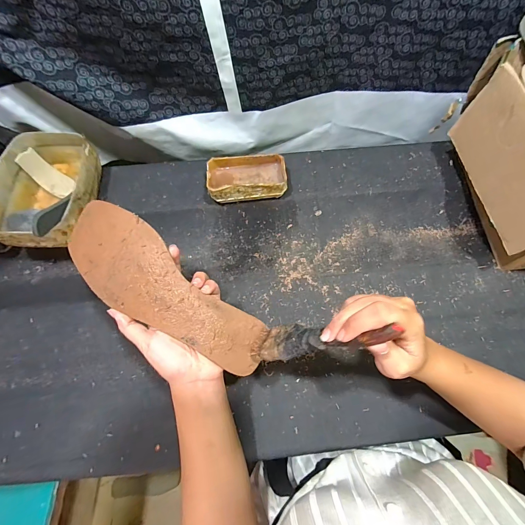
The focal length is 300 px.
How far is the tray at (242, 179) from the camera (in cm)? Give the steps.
Edges: (206, 181), (287, 175)
True size across the line of sight ~ 13.7 cm
Apparent size = sqrt((287 - 206)**2 + (181 - 175)**2) = 81 px
Depth = focal length * true size / apparent size = 300 * 13.7 / 81 = 50.7 cm
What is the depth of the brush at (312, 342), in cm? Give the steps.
Edges: (261, 346), (402, 332)
True size across the line of sight ~ 12.8 cm
Apparent size = sqrt((402 - 261)**2 + (346 - 332)**2) = 142 px
Depth = focal length * true size / apparent size = 300 * 12.8 / 142 = 27.0 cm
